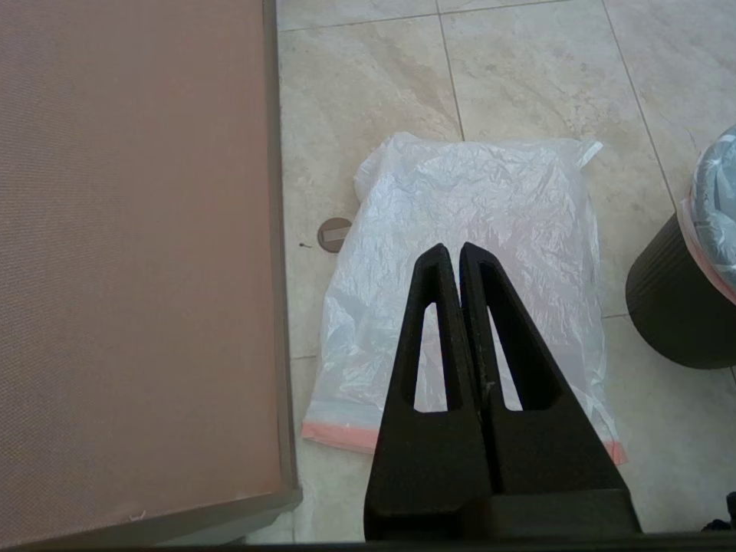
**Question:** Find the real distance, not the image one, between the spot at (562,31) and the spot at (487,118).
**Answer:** Somewhere around 9.6 inches.

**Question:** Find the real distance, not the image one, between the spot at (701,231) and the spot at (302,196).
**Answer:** Somewhere around 21.5 inches.

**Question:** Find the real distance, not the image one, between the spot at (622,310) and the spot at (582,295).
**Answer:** Somewhere around 5.2 inches.

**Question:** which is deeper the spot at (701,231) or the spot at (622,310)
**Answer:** The spot at (622,310) is further.

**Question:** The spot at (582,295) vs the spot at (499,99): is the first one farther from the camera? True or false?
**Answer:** False.

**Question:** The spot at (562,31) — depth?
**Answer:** Maybe 34.7 inches.

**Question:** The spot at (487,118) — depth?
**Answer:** Its depth is about 32.5 inches.

